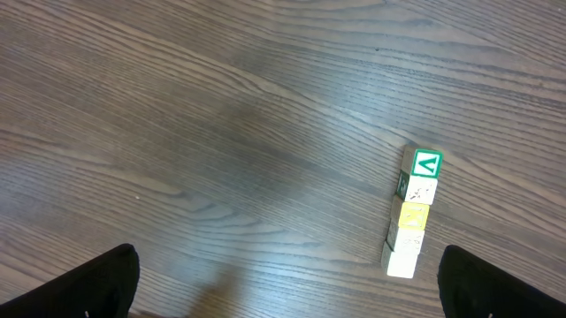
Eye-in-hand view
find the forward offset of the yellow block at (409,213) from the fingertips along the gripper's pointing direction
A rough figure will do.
Depth-wise, along the approach, the yellow block at (409,213) lies in front of the fingers by 19 cm.
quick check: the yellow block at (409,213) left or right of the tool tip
From the hand's current position, the yellow block at (409,213) is to the right.
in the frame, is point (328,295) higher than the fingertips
No.
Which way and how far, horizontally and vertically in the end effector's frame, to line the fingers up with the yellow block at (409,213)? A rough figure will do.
In the tool frame, pointing the fingers straight at the yellow block at (409,213) calls for a shift of 14 cm right and 12 cm down.
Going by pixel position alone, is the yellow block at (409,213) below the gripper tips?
No.
